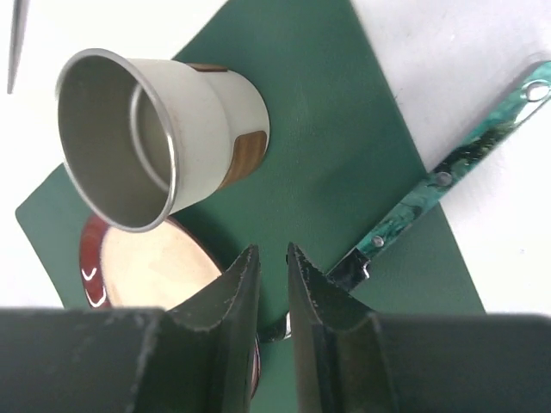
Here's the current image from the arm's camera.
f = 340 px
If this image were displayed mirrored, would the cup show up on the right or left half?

right

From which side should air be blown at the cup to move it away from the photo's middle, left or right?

right

